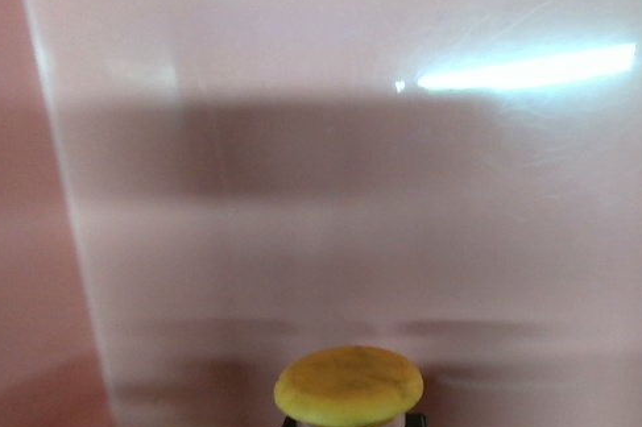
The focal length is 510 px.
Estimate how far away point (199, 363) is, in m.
0.19
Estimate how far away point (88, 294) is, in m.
0.18
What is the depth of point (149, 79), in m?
0.16
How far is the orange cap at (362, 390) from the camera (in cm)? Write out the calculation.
Physical size ≈ 3.9 cm
Edges: (273, 390), (423, 390)
Size in pixels = 423 - 273 = 150 px
Depth = focal length × physical size / size in pixels = 510 × 3.9 / 150 = 13.3 cm
